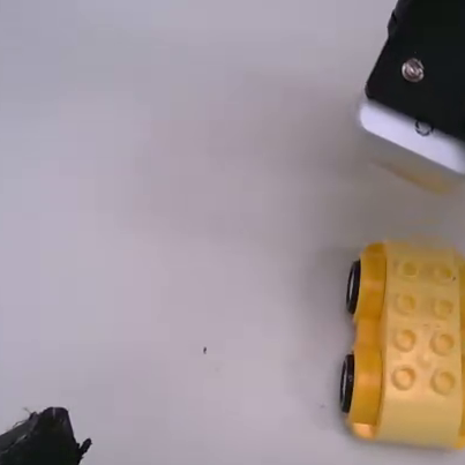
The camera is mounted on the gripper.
How far ahead of the fingertips, along the approach axis, is the yellow studded block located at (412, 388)?
[1] 4 centimeters
[2] 8 centimeters
[2]
how far sideways is the yellow studded block from the tool tip
[1] 5 centimeters to the right
[2] 5 centimeters to the left
[1]
